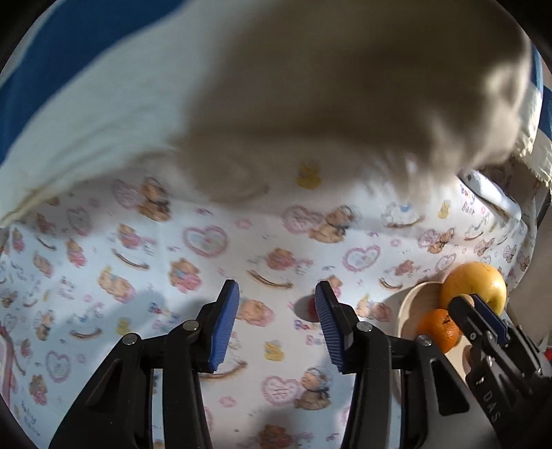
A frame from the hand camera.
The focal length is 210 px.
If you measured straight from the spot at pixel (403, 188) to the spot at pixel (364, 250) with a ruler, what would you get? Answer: 63 mm
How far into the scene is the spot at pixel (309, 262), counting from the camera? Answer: 173 mm
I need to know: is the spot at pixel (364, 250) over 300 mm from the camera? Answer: nope
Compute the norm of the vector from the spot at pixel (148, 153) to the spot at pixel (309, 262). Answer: 147 mm
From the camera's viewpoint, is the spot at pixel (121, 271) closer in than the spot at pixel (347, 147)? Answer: nope
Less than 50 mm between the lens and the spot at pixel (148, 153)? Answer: nope
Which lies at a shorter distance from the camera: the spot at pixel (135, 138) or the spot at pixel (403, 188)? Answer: the spot at pixel (135, 138)
